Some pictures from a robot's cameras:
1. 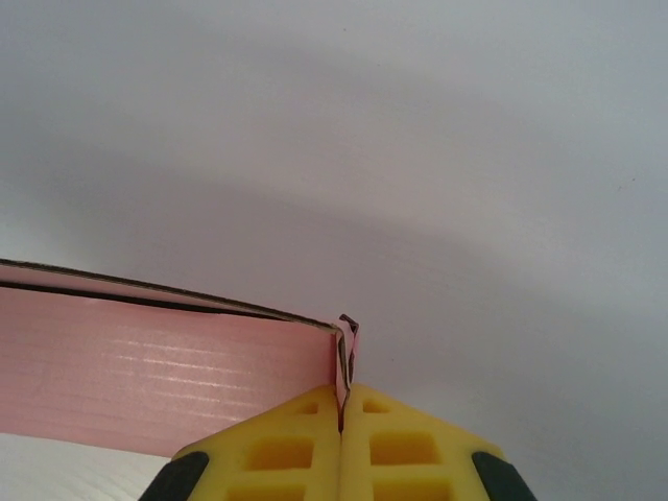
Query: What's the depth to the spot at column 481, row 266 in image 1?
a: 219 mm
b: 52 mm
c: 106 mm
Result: a: 219 mm
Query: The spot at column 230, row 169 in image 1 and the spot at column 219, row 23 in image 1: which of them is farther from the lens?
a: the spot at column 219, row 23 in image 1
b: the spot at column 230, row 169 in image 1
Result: a: the spot at column 219, row 23 in image 1
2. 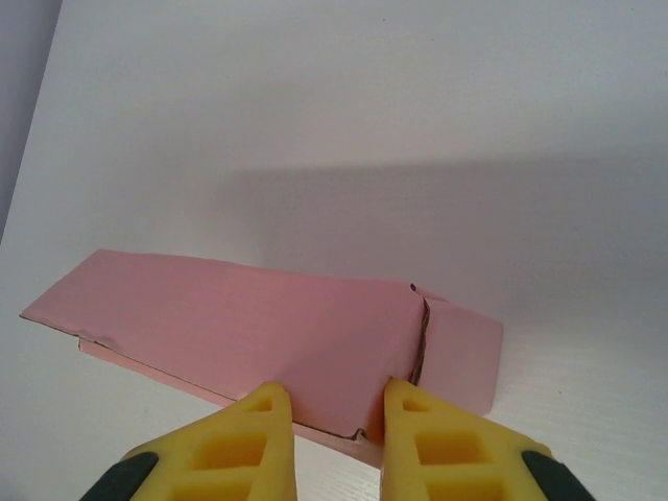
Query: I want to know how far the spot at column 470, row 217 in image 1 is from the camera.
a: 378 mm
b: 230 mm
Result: b: 230 mm
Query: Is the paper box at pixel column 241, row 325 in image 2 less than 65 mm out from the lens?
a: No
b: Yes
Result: a: No
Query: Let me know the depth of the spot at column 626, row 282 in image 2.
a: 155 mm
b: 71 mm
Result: a: 155 mm
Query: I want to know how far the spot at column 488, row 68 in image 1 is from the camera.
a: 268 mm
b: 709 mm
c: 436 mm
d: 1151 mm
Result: a: 268 mm
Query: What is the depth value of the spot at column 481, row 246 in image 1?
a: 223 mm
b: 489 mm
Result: a: 223 mm
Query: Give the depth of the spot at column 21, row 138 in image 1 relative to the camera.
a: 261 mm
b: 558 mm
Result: a: 261 mm
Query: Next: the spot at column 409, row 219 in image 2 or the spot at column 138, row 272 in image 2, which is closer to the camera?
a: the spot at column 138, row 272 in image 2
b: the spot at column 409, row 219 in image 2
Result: a: the spot at column 138, row 272 in image 2
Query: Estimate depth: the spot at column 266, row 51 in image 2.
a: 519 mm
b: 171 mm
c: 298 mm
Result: c: 298 mm
